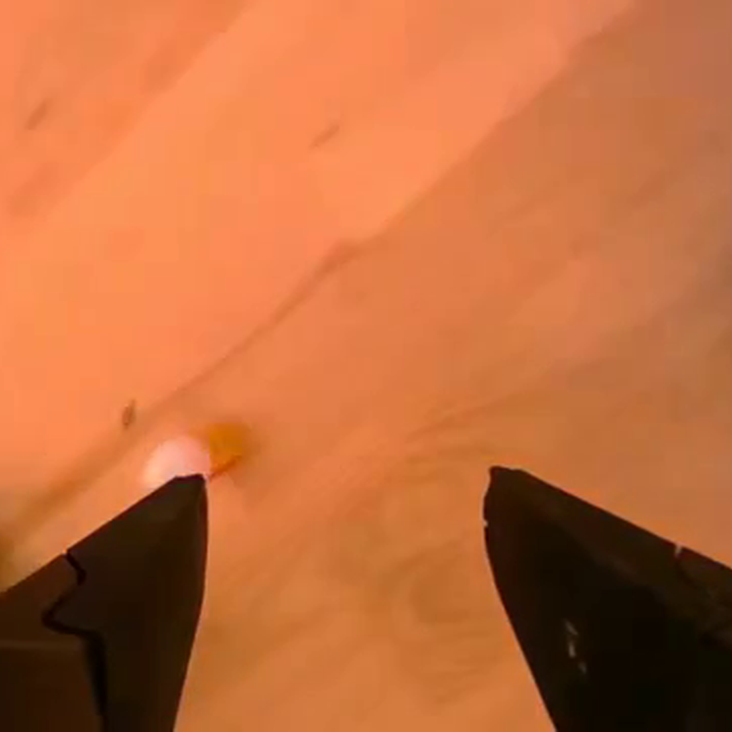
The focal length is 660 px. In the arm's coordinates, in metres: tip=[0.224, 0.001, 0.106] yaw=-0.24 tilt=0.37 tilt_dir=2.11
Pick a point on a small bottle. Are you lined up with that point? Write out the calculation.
Small bottle: at (184, 456)
Going straight down, the gripper lands at: (403, 399)
Offset right in the picture: about -0.078 m
Offset up in the picture: about -0.022 m
Picture right, in the arm's axes = (cos(yaw), sin(yaw)) = (cos(-0.24), sin(-0.24)) = (0.971, -0.238)
Picture up, in the arm's axes = (-sin(yaw), cos(yaw)) = (0.238, 0.971)
Move = offset right * picture right + offset up * picture up = -0.078 * (0.971, -0.238) + (-0.022) * (0.238, 0.971) = (-0.081, -0.003) m
Goal = tip + move = (0.224, 0.001) + (-0.081, -0.003) = (0.143, -0.002) m
Length of the move = sqrt((-0.081)^2 + (-0.003)^2) = 0.081 m
Lined up (within 0.02 m)? 0.081 >= 0.02, so no
